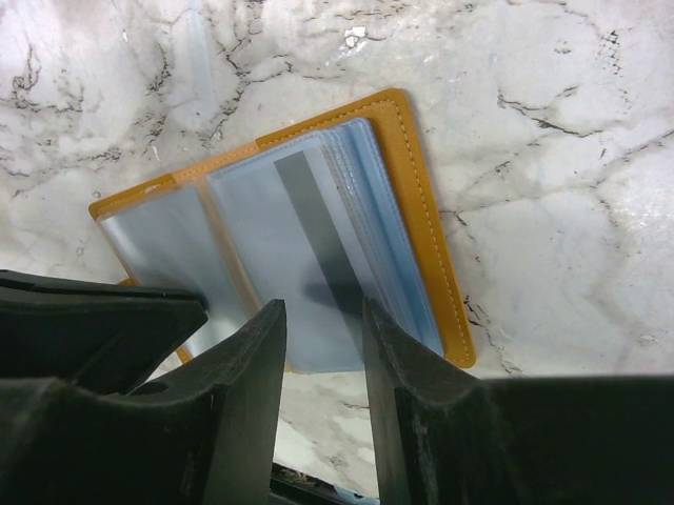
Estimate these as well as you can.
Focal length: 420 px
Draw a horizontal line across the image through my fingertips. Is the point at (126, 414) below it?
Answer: Yes.
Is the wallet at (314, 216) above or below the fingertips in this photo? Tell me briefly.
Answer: The wallet at (314, 216) appears above the fingertips in the photo.
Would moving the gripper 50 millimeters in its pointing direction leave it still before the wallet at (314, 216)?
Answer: No.
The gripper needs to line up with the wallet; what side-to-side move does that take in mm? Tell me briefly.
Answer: Just about 3 millimeters to the left.
